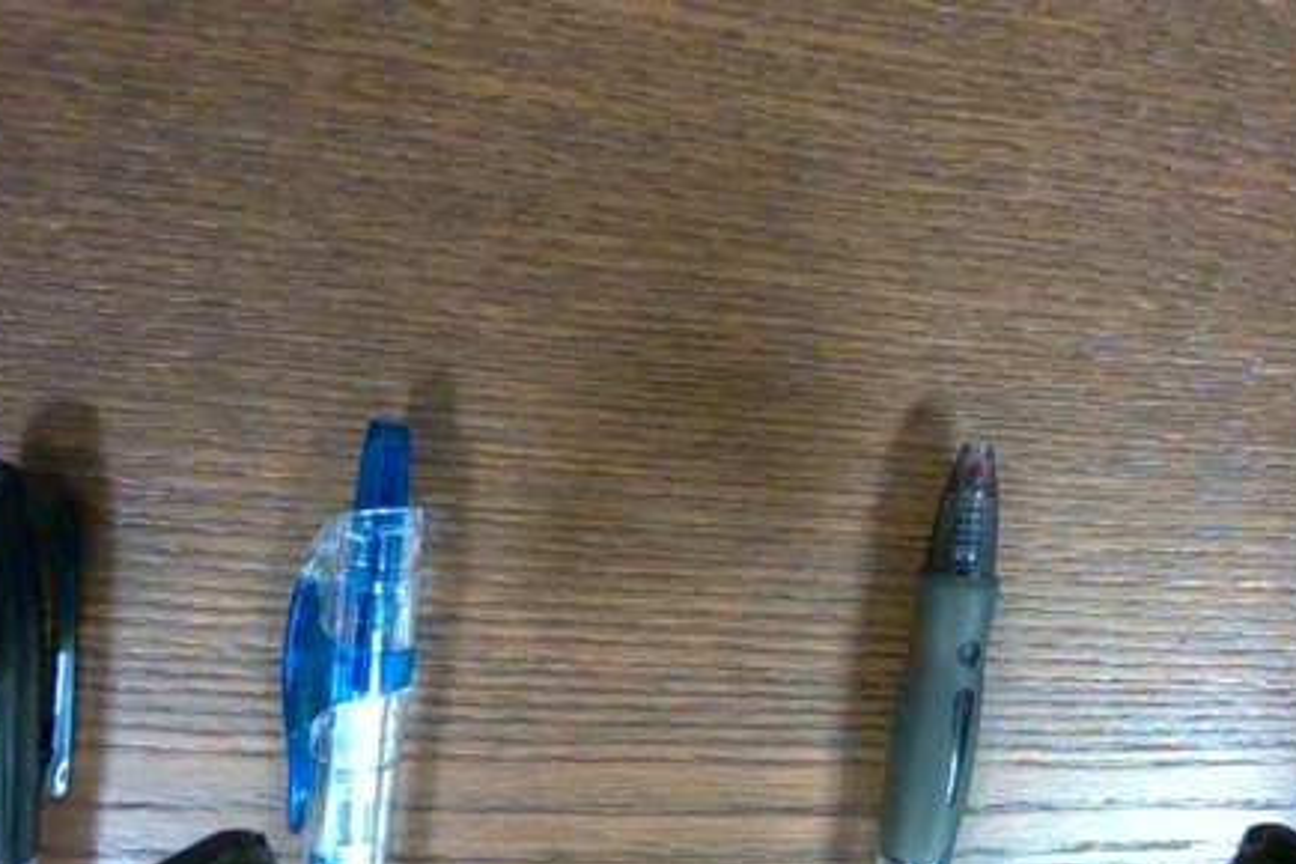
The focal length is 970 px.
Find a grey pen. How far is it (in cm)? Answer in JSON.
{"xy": [939, 689], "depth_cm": 12.6}
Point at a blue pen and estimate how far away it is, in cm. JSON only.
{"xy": [359, 585], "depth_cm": 11.7}
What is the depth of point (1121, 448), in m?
0.134
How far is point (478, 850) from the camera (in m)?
0.134
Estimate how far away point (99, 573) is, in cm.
12.2
